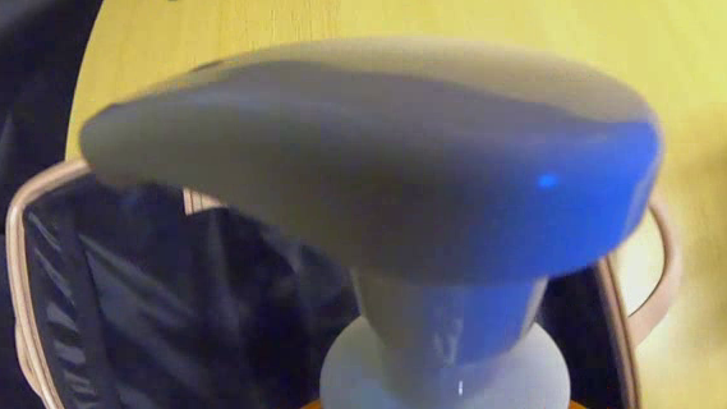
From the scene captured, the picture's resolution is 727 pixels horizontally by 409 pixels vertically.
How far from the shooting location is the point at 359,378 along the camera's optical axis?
0.278 feet

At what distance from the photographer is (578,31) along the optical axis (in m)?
0.319

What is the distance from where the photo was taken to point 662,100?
0.285 meters

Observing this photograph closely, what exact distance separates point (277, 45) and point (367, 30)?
0.088 meters

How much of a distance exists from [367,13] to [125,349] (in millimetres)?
401

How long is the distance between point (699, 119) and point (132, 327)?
0.519m

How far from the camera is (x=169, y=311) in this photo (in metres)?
0.274

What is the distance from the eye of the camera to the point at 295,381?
25.1cm

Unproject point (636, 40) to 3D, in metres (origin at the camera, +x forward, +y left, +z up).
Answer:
(0.305, -0.254, 0.185)

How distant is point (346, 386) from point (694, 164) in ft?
1.125

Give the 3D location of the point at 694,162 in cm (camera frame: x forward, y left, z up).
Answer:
(26.5, -27.4, 4.1)

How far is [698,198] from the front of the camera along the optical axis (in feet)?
0.842

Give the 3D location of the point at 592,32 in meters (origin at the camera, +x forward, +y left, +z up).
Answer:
(0.317, -0.207, 0.189)

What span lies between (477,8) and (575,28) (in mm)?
98

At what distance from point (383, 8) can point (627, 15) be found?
25.0 cm

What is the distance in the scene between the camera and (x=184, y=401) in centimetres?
25.5

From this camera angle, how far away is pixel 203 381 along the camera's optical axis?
0.846 ft

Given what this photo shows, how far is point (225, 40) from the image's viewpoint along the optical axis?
1.280 ft
